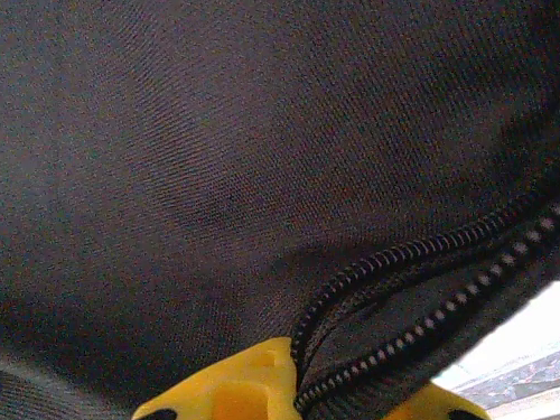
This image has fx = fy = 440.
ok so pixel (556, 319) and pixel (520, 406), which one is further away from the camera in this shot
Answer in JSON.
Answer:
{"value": "pixel (520, 406)"}
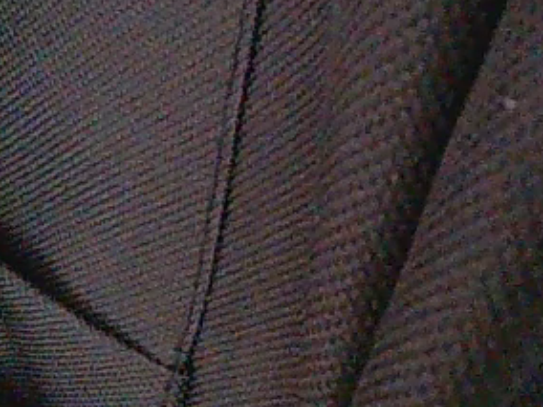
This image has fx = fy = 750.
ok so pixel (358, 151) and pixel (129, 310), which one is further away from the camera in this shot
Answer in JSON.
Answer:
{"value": "pixel (129, 310)"}
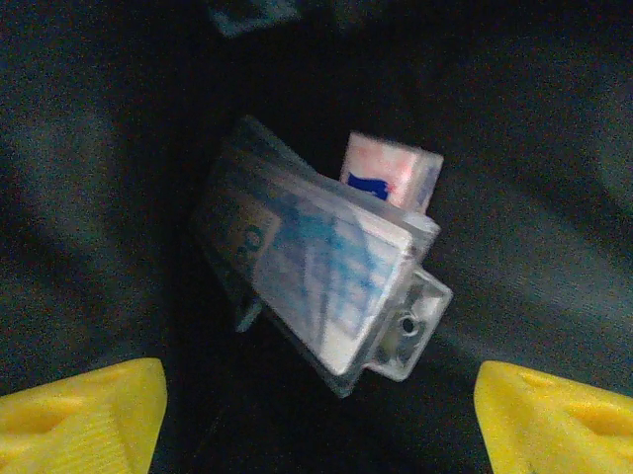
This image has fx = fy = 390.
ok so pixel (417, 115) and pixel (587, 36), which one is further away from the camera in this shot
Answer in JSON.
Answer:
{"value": "pixel (417, 115)"}
